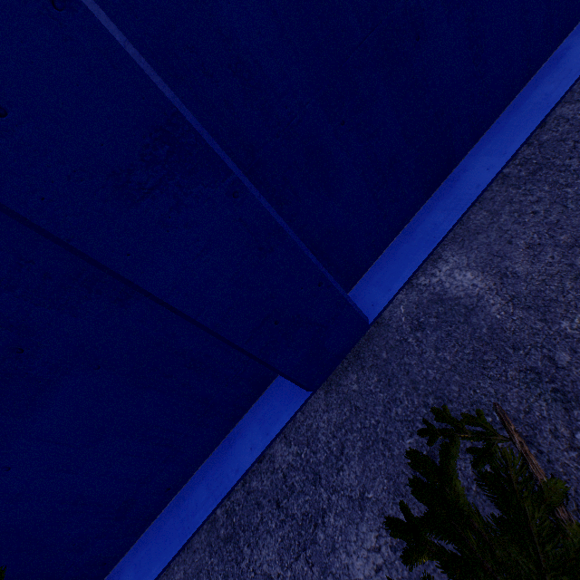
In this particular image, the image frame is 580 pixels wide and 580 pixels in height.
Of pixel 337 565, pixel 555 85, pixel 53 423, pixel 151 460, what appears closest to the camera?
pixel 337 565

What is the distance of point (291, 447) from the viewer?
286 centimetres

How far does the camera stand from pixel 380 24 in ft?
7.83

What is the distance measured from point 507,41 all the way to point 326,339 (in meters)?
3.77

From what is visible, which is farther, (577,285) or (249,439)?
(249,439)

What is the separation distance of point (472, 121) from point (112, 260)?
399cm

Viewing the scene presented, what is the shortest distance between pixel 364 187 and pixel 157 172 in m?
2.06

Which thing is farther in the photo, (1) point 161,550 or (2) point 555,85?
(2) point 555,85

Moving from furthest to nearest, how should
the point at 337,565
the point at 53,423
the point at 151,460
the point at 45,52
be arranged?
the point at 151,460
the point at 53,423
the point at 337,565
the point at 45,52

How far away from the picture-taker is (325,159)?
2611mm

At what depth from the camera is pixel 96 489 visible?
108 inches

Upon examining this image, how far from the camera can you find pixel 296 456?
9.11ft

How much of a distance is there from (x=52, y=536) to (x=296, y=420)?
2.50 metres

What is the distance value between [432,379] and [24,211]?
9.55 ft

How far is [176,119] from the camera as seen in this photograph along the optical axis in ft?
5.01

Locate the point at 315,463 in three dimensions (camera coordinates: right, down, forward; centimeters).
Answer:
(23, 158, 263)

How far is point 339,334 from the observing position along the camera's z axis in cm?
287

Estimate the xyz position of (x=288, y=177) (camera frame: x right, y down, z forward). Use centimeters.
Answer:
(-1, -97, 250)

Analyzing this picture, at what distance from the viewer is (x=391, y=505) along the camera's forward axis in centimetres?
214

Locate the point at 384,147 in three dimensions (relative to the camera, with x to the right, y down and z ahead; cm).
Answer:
(94, -142, 288)

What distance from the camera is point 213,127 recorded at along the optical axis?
2.07 metres

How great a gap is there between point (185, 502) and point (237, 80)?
13.3ft
